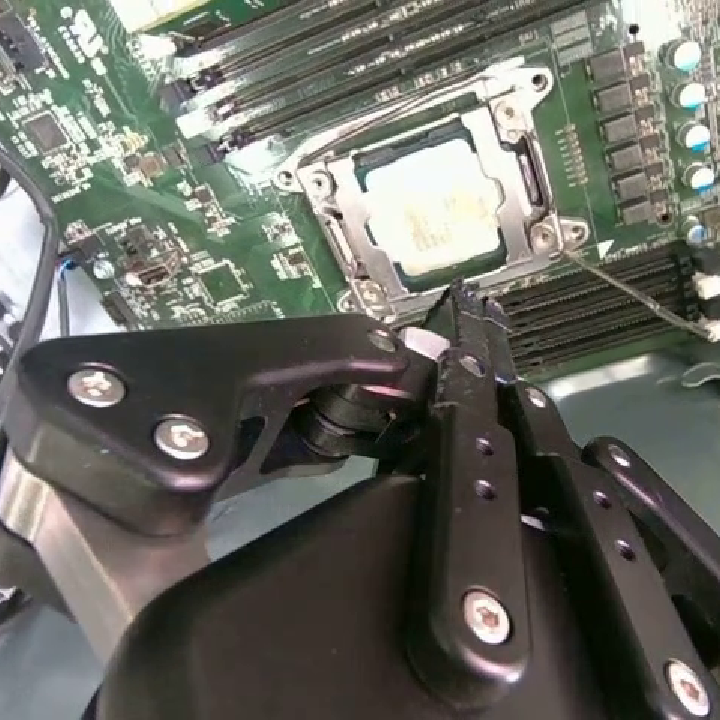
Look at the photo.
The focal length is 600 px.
For my lab report, what is the width of the cpu?
Options: 9.8 centimetres | 4.7 centimetres
=> 4.7 centimetres
How far off is the cpu from whoever took this picture?
Options: 21.3 centimetres | 46.3 centimetres
=> 21.3 centimetres
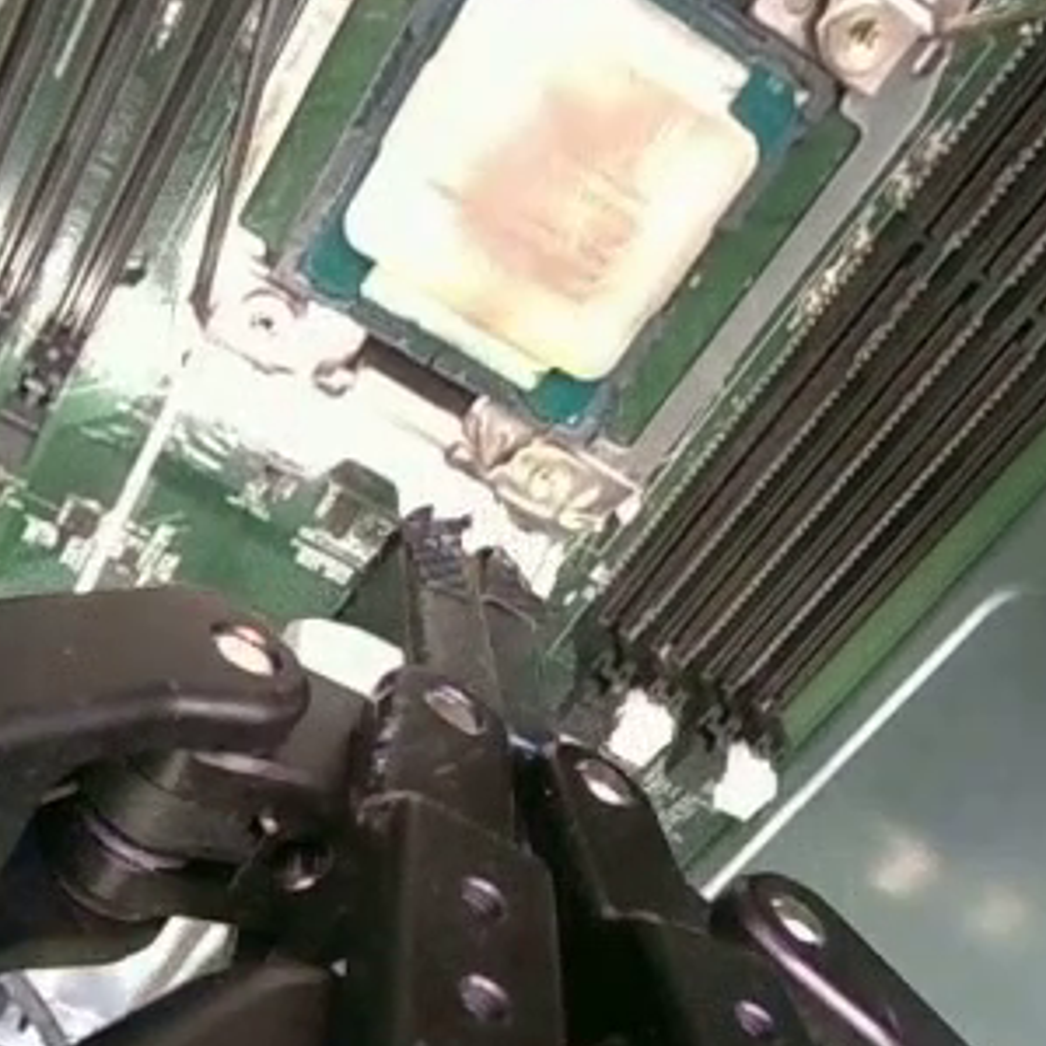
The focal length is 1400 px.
How far off is the cpu from whoever took this picture?
Options: 5.4 centimetres | 17.7 centimetres | 9.8 centimetres
=> 17.7 centimetres
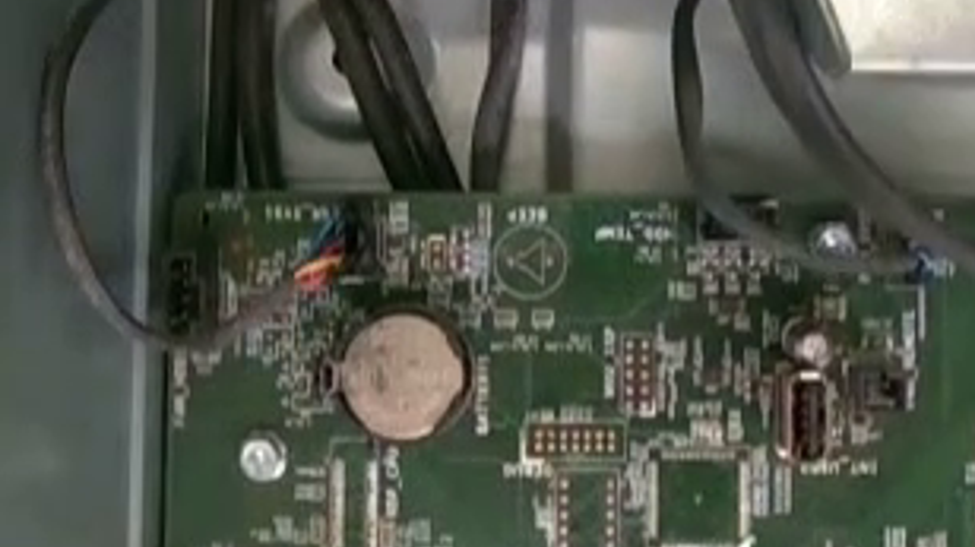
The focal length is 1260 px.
How far off is the coin battery from whoever took this picture?
Options: 64.2 centimetres | 20.3 centimetres | 29.8 centimetres | 43.8 centimetres
=> 20.3 centimetres
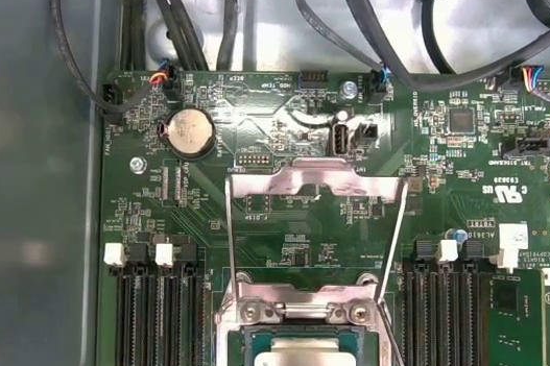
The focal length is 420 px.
How far off is the coin battery from whoever took this picture?
Options: 27.4 centimetres | 11.8 centimetres | 18.0 centimetres | 41.9 centimetres
=> 18.0 centimetres
